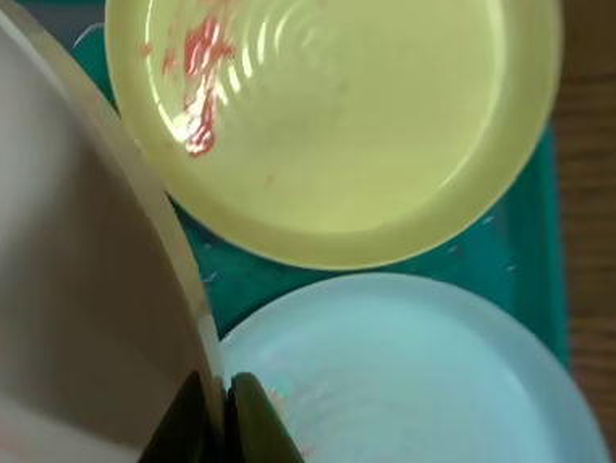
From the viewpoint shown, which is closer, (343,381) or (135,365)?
(135,365)

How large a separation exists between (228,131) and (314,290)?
2.93 inches

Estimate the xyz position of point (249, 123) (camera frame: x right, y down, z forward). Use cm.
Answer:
(-2.5, -4.6, 22.2)

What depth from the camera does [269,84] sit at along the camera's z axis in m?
0.23

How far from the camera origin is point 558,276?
0.841 ft

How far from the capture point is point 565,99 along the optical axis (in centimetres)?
28.0

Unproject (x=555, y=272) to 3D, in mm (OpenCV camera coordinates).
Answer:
(109, 18, 256)

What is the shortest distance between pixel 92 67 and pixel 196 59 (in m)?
0.04

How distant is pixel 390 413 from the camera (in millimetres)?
238

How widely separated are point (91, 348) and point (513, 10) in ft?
0.73

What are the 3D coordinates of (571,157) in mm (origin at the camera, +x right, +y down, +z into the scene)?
(127, -37, 279)

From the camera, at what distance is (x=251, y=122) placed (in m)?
0.22

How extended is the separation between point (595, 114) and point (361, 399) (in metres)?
0.18

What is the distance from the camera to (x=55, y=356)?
0.10 meters

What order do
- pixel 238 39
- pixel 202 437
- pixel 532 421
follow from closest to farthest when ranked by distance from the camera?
1. pixel 202 437
2. pixel 238 39
3. pixel 532 421

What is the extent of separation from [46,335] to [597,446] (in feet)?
0.80

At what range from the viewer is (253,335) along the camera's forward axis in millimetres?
207

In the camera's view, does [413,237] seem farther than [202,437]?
Yes

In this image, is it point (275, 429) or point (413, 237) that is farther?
point (413, 237)

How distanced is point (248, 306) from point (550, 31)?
0.564 ft

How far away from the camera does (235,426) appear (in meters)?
0.07

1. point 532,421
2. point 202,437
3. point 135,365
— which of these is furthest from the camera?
point 532,421

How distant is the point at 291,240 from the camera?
221 mm
